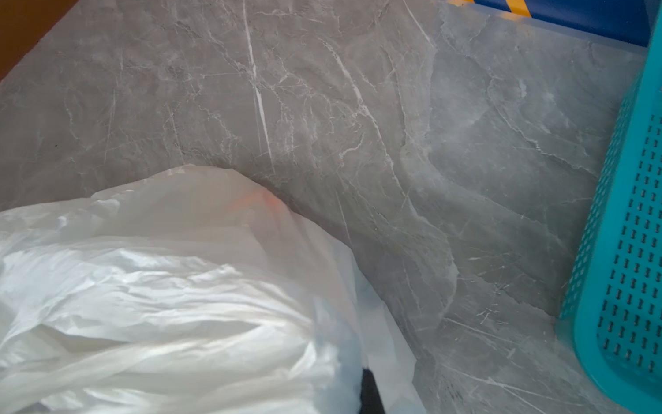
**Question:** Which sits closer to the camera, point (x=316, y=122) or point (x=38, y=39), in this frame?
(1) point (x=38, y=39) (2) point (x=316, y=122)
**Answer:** 2

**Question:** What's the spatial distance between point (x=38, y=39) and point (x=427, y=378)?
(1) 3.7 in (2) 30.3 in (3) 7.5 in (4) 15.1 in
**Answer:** 2

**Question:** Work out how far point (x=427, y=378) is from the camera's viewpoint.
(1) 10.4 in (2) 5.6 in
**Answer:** 1

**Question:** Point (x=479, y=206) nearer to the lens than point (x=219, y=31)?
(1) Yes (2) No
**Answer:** 1

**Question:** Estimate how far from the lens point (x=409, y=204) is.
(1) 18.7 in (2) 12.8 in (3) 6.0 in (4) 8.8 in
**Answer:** 2

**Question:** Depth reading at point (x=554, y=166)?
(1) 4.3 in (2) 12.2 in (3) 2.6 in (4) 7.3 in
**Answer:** 2

